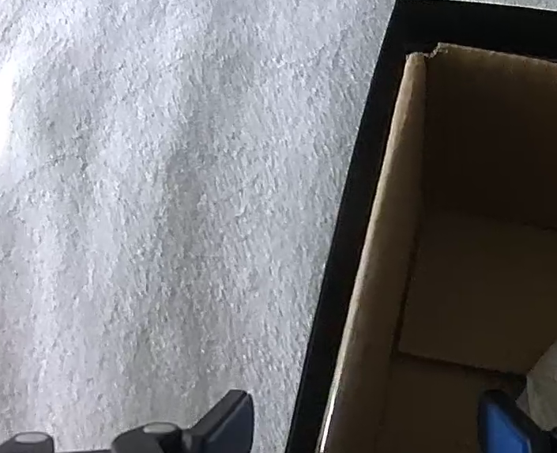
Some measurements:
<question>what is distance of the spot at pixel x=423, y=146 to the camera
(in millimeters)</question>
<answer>205mm.</answer>
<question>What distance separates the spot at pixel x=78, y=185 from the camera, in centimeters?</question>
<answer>31.8cm.</answer>
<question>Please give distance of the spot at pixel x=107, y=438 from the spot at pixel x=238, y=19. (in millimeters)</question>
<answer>261mm.</answer>
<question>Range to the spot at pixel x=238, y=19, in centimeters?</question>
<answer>36.3cm.</answer>
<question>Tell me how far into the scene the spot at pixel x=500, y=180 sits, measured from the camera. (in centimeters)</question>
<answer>21.3cm.</answer>
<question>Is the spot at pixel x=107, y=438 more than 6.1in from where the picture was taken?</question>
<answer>Yes.</answer>
